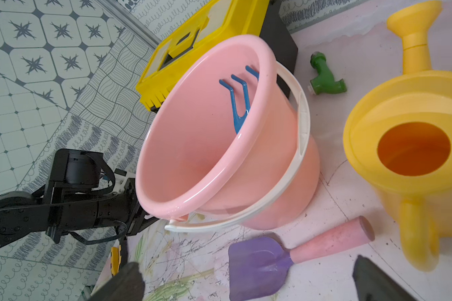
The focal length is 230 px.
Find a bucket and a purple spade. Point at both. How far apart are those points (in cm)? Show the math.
Bucket: at (242, 178), depth ≈ 20.8 cm
Purple spade: at (260, 263), depth ≈ 31.8 cm
Difference in the image plane ≈ 13.0 cm
Depth difference = 31.8 - 20.8 = 11.0 cm
Total distance = √(difference in the image plane² + depth difference²) = √(13.0² + 11.0²) = 17.0 cm
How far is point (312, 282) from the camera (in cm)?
27.1
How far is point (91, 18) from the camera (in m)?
0.675
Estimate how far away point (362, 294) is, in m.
0.090
